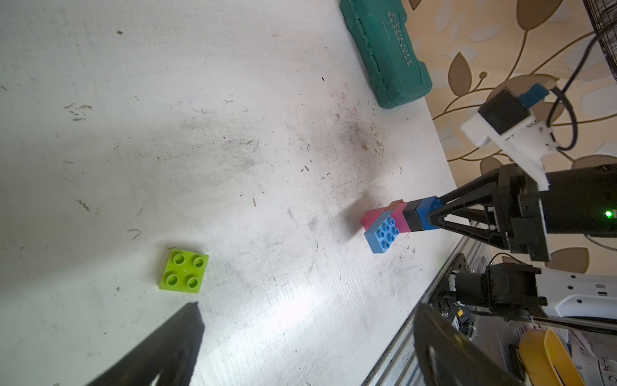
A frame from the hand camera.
Q: If a lamp at the camera lit two equally pale objects, which would get more light, the lime green lego brick at x=183, y=275 or the light blue brick at x=382, y=234? Format: JSON
A: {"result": "the lime green lego brick"}
Q: In a horizontally flipped copy of this photo, which side would the lime green lego brick at x=183, y=275 be on compared with the light blue brick at x=382, y=234, left or right? Format: JSON
A: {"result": "right"}
Q: If this camera image were flipped horizontally twice, which side of the lime green lego brick at x=183, y=275 would the light blue brick at x=382, y=234 be on: left or right? Format: JSON
A: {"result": "right"}
Q: If a background remover erased everything farther away than the nearer of the lime green lego brick at x=183, y=275 and the light blue brick at x=382, y=234, would the lime green lego brick at x=183, y=275 be erased? Format: JSON
A: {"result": "no"}
